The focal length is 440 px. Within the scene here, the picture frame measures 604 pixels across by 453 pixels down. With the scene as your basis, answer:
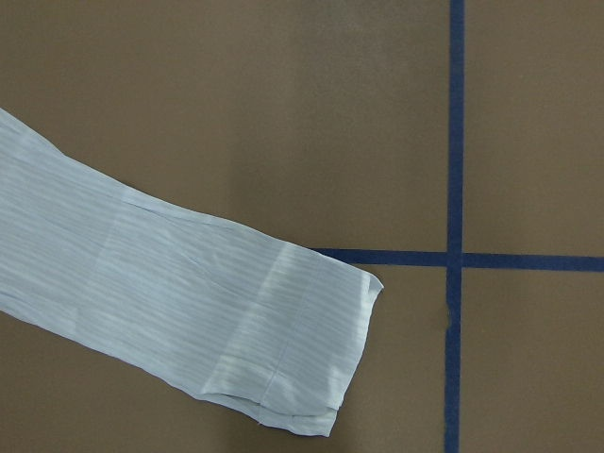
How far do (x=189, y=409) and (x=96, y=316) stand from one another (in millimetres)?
96

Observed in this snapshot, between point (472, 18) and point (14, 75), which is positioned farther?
point (14, 75)

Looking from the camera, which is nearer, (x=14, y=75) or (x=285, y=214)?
(x=285, y=214)

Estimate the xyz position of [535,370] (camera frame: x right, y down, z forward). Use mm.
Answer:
(154, 96, 288)

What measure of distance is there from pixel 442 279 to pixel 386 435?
11.2cm

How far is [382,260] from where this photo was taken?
30.3cm

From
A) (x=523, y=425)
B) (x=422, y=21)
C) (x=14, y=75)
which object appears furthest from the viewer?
(x=14, y=75)

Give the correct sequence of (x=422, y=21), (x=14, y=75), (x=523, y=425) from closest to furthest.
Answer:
(x=523, y=425) → (x=422, y=21) → (x=14, y=75)

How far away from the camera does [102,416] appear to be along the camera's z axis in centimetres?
31.7

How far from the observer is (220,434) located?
1.013 ft

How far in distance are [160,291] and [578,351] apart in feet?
0.945

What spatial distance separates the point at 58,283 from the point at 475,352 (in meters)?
0.302

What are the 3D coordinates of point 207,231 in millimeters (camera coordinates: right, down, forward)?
(-70, 5, 316)

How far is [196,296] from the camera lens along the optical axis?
31.4cm

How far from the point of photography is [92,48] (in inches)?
13.20

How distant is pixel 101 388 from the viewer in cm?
31.9

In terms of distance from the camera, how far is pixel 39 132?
0.336m

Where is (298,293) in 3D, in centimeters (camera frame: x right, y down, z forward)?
(-0.3, 4.8, 30.6)

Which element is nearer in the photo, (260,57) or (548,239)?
(548,239)

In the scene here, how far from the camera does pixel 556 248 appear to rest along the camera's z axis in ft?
0.954

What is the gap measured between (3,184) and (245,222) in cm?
19.2

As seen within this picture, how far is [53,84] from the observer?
0.337 m

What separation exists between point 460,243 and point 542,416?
125mm
